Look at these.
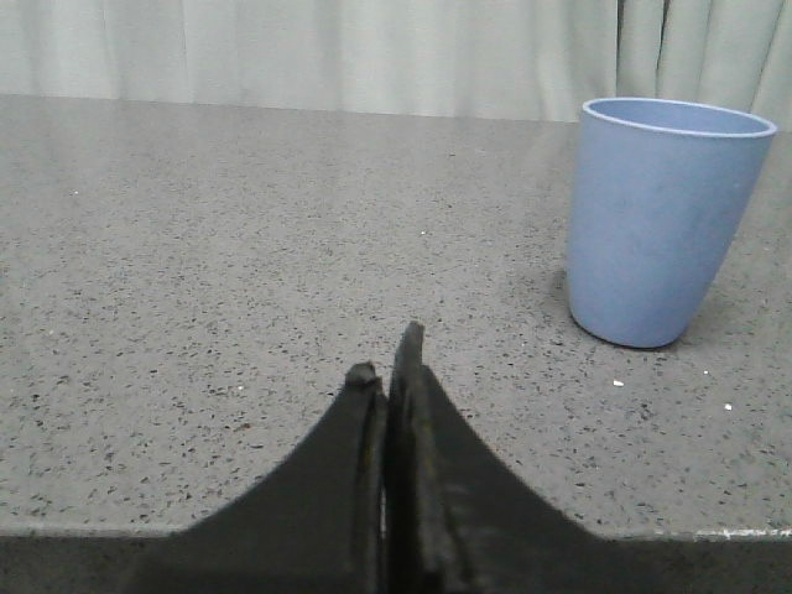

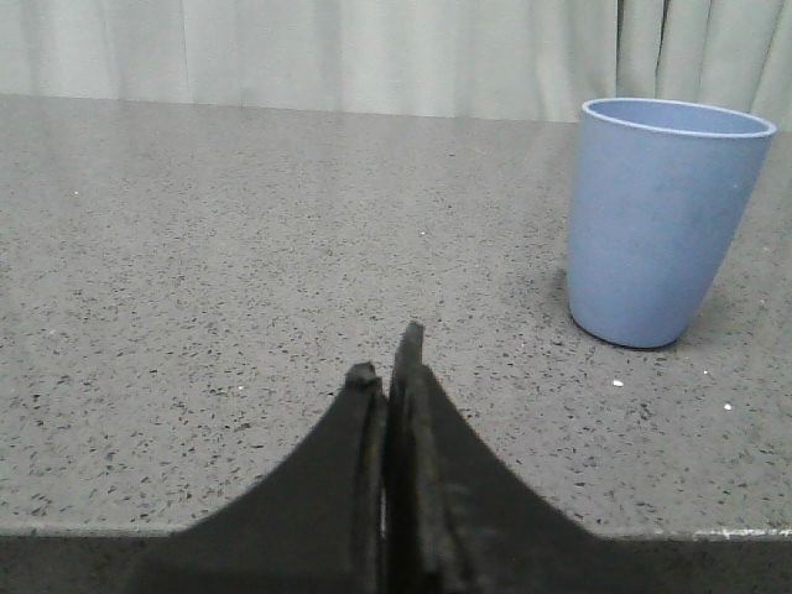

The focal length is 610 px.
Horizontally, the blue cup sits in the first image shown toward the right.
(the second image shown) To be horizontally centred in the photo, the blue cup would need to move left.
